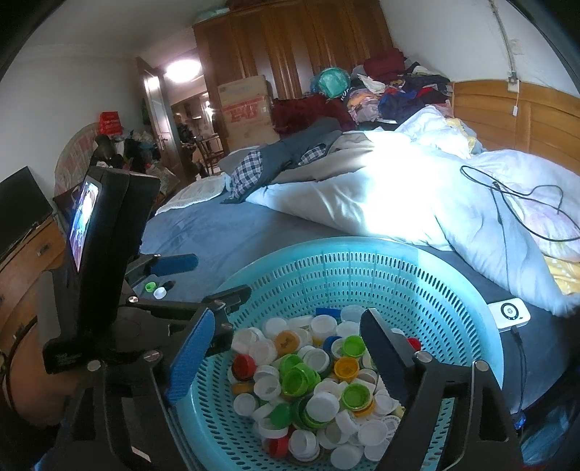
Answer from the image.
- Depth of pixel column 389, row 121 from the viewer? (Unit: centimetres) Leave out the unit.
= 119.1
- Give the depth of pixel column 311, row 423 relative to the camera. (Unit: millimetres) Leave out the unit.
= 172
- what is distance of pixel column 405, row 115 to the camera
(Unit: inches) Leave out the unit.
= 43.0
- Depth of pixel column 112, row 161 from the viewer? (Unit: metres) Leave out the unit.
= 1.303
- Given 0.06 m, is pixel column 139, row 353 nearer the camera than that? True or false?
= false
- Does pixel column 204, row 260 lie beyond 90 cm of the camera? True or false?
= false
